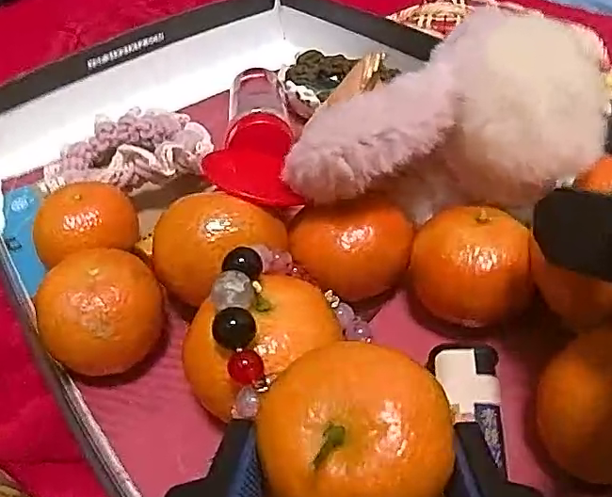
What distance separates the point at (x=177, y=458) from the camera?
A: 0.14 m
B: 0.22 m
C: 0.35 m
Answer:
A
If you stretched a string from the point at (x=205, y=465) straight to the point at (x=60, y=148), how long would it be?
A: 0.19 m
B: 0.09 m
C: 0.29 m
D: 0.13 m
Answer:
A
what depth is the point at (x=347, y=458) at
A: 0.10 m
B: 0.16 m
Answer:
A
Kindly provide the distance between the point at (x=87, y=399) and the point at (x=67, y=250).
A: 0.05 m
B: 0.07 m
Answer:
A
